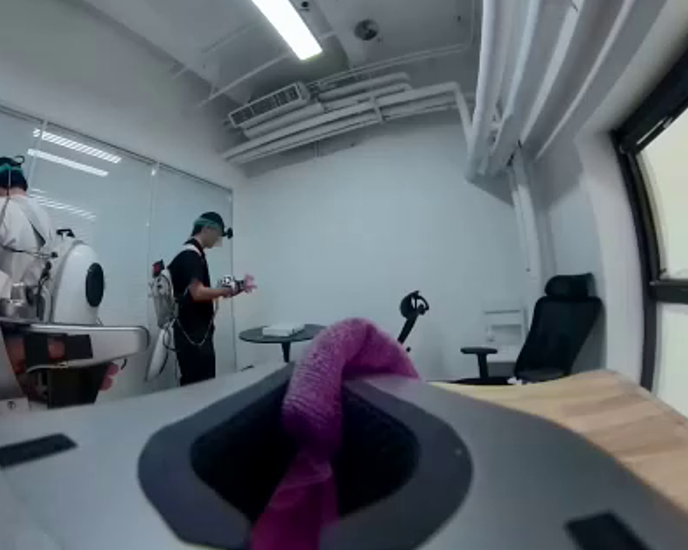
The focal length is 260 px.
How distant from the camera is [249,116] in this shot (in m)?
2.236

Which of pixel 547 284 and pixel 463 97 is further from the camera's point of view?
pixel 463 97

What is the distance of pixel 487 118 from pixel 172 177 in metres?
2.704

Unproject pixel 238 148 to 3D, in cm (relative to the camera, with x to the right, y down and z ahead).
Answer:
(-117.7, -141.9, 260.2)

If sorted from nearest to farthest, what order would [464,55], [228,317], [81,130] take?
[81,130]
[464,55]
[228,317]

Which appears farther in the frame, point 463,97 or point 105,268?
point 463,97

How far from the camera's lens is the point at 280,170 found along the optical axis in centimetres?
298.8

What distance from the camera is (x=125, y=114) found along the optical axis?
160.0 cm

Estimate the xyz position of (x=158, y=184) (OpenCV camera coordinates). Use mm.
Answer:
(-1758, -817, 2044)

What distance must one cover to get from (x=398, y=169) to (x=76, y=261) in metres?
2.595

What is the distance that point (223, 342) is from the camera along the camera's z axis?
2.839 meters

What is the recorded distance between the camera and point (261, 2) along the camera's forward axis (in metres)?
1.031

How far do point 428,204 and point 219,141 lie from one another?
247.2 centimetres

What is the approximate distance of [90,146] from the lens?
1.399 metres

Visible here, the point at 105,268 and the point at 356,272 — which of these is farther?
the point at 356,272

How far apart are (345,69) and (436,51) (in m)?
0.979

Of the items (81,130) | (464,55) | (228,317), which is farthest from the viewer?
(228,317)

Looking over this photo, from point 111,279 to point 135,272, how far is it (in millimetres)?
231

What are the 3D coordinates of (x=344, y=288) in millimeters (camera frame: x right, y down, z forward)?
(2, 135, 2693)

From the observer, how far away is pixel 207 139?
2.497 meters

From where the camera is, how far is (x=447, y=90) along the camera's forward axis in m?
1.904

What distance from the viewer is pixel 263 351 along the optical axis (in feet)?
10.058

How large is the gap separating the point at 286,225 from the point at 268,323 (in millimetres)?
1151
